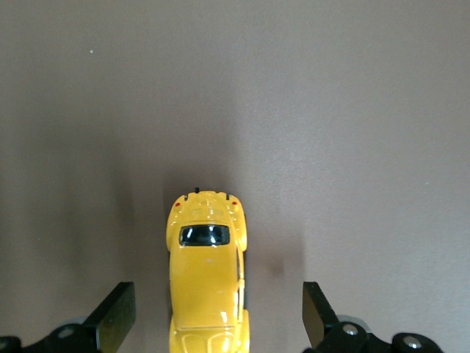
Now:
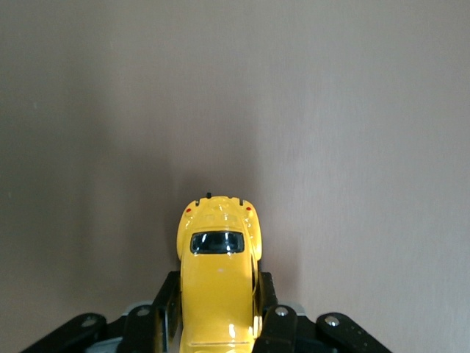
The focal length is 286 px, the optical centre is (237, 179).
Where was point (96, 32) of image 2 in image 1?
[24, 227]
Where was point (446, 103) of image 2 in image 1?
[356, 259]
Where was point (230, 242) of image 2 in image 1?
moved
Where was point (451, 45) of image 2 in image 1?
[356, 209]
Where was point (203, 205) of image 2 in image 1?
moved
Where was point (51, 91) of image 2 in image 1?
out of view
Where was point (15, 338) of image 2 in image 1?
out of view
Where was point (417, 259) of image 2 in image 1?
out of view
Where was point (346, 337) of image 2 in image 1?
on the gripper
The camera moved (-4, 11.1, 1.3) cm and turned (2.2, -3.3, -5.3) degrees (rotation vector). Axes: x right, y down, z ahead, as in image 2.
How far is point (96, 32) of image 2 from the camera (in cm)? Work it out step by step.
Match in image 1: (24, 227)
Lens distortion: small
Corrected for the turn = (24, 227) rotated by (-2.2, 3.3, 5.3) degrees = (44, 218)
Parallax in y = 218 - 32 = 186 px
Pixels from centre = 218 - 179 = 39 px
Depth = (focal length * move down - pixels from centre * move ahead) / parallax = (286 * 11.1 - 39 * 1.3) / 186 = (3174.6 - 50.7) / 186 = 3123.9 / 186 = 16.8 cm
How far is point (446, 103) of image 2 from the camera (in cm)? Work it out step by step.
Match in image 1: (356, 259)
Lens distortion: small
Corrected for the turn = (356, 259) rotated by (-2.2, 3.3, 5.3) degrees = (369, 285)
Parallax in y = 285 - 103 = 182 px
Pixels from centre = 285 - 179 = 106 px
Depth = (focal length * move down - pixels from centre * move ahead) / parallax = (286 * 11.1 - 106 * 1.3) / 182 = (3174.6 - 137.8) / 182 = 3036.8 / 182 = 16.7 cm
